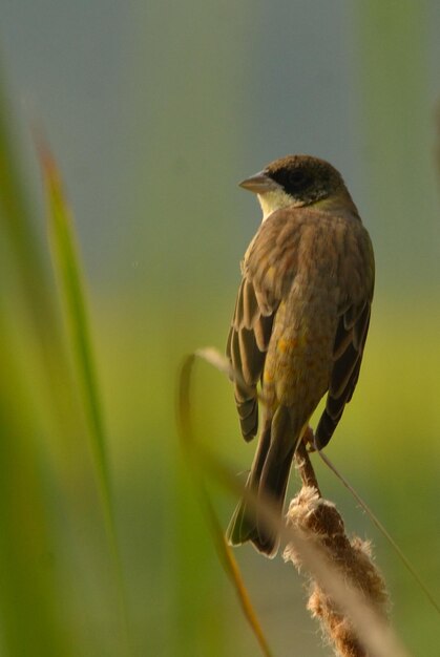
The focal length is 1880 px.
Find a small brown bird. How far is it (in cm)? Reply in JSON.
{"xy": [296, 322], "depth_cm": 72.4}
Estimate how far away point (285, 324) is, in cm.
72.7
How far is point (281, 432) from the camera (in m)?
0.70
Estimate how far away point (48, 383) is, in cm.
45.8
